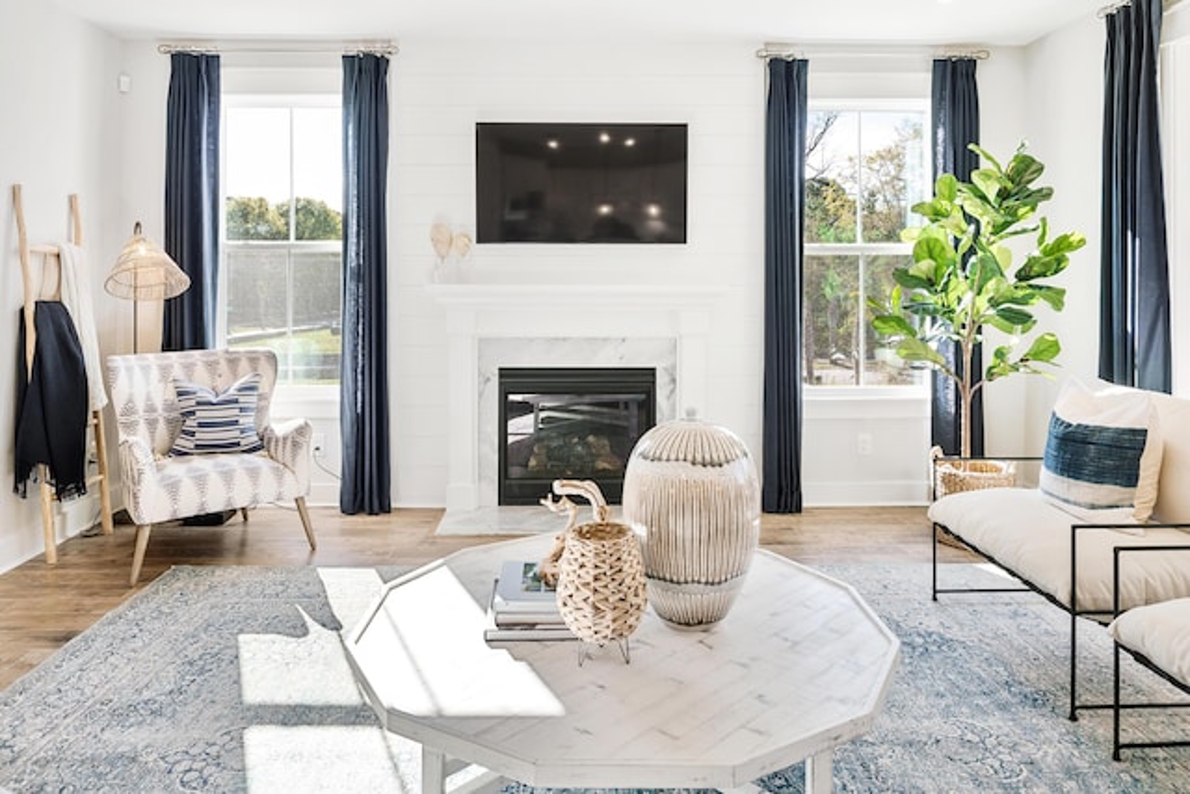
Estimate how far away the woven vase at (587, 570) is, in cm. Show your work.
Opposite edges: (577, 480), (579, 661)
Real size ≈ 33.9 cm
Size in pixels = √((579 − 577)² + (661 − 480)²) = 181 px
Focal length ≈ 820 px
Distance = focal length × real size ÷ size in pixels = 820 × 33.9 ÷ 181 = 153.6 cm
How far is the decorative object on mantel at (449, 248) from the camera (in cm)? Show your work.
Opposite edges: (447, 222), (447, 283)
Real size ≈ 34.2 cm
Size in pixels = 283 − 222 = 61 px
Distance = focal length × real size ÷ size in pixels = 820 × 34.2 ÷ 61 = 459.7 cm
